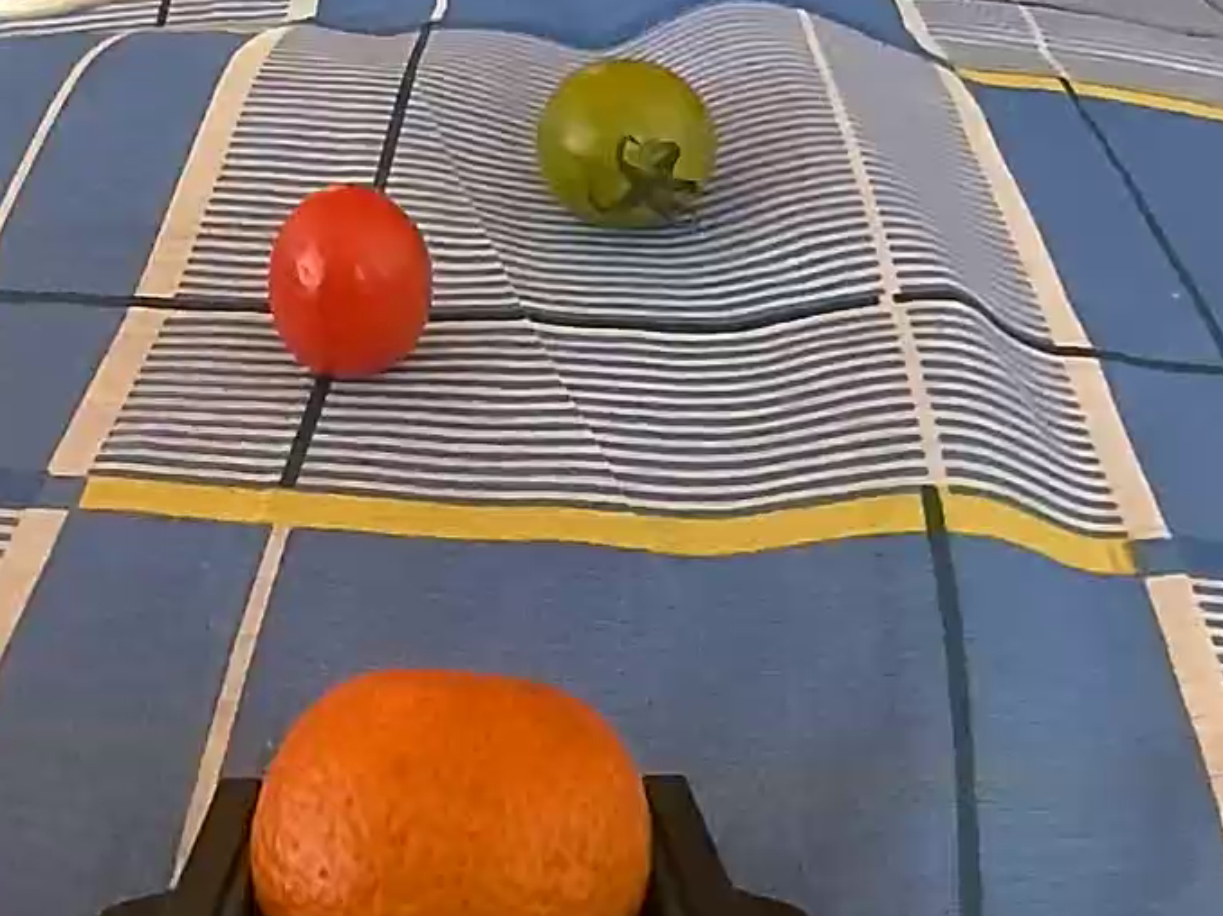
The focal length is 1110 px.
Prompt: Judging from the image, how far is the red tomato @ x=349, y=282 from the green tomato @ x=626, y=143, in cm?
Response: 5.8 centimeters.

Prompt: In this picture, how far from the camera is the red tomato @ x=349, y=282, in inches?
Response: 6.4 inches.

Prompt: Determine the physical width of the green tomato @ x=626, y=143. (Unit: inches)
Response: 1.3 inches.

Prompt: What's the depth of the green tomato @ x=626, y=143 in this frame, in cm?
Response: 18.3 centimeters.

